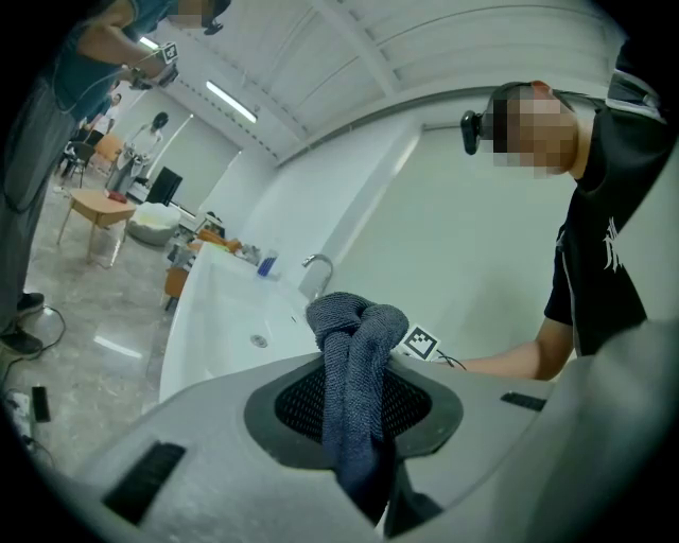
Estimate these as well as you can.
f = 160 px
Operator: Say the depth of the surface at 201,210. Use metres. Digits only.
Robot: 2.95
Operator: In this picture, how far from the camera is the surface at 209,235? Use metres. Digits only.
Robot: 1.99
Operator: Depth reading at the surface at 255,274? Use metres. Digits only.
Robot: 0.79
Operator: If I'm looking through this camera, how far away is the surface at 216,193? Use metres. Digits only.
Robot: 3.06
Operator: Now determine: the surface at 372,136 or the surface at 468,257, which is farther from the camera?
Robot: surface at 372,136
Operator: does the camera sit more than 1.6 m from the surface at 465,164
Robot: no
